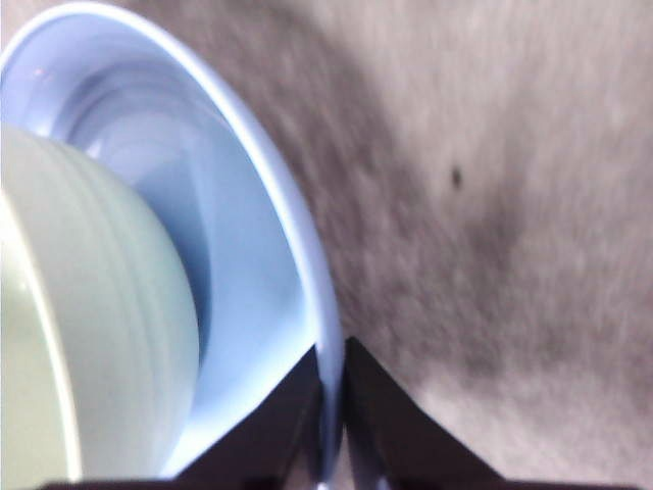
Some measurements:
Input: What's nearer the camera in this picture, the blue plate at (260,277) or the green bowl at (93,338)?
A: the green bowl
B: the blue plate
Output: A
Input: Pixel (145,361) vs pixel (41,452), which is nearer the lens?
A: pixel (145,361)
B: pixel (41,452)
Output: A
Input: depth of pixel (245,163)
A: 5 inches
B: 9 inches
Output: A
